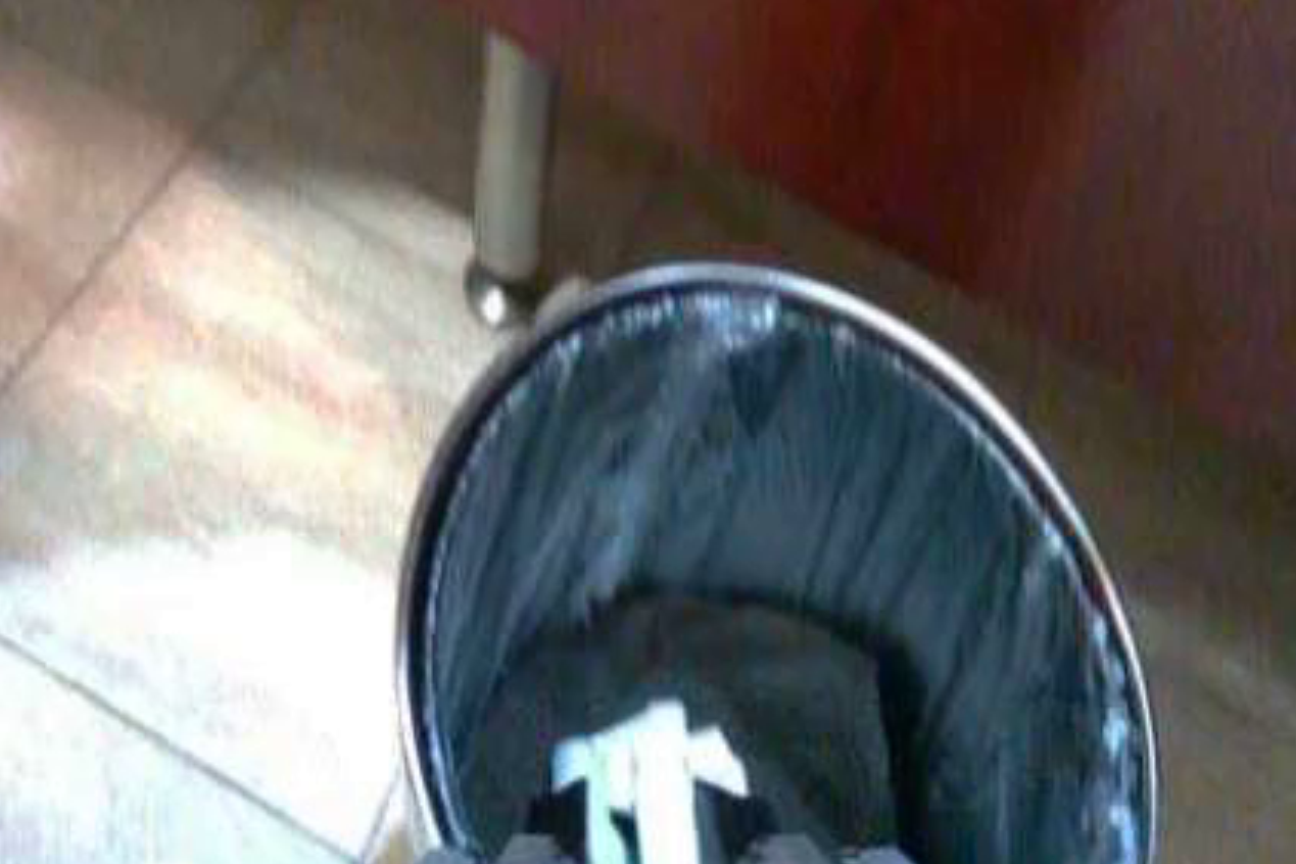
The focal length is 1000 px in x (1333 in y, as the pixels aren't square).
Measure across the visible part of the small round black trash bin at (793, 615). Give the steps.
Real span: about 22.4 cm
Opposite edges: (420, 495), (1152, 731)
Apparent span = sqrt((1152 - 420)^2 + (731 - 495)^2) = 769 px
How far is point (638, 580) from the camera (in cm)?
46.2
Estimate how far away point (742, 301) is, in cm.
34.9
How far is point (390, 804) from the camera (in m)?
0.526
